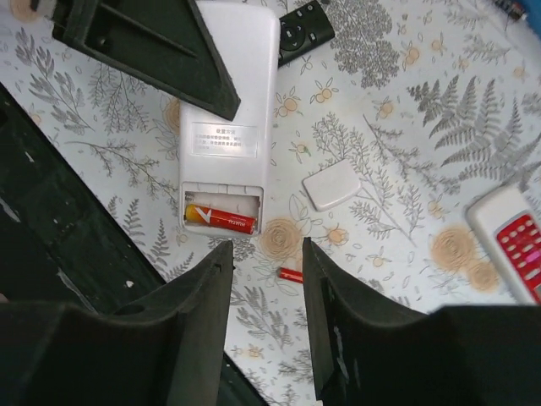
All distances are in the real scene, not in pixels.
Please compute the straight-line distance between the spot at pixel x=342, y=239 and the spot at pixel x=434, y=273. -> approx. 9.9 centimeters
Depth estimate for the spot at pixel x=434, y=273, please. -> approx. 32.5 centimeters
Need to know the nearer one: the spot at pixel x=342, y=239 or the spot at pixel x=172, y=283. -> the spot at pixel x=172, y=283
